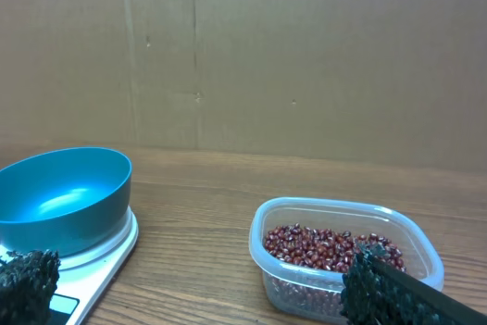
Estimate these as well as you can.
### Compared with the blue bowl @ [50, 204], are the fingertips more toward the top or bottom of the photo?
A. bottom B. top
A. bottom

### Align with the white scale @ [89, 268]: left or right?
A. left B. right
A. left

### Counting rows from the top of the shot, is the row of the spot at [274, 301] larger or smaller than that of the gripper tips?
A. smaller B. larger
B. larger

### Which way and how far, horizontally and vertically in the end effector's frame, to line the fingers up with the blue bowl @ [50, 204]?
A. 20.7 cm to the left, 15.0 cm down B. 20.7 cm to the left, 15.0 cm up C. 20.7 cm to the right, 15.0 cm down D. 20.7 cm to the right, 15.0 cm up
A. 20.7 cm to the left, 15.0 cm down

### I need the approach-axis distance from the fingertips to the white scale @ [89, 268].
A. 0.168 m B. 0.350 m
A. 0.168 m

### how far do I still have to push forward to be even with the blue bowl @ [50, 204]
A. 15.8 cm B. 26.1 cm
B. 26.1 cm

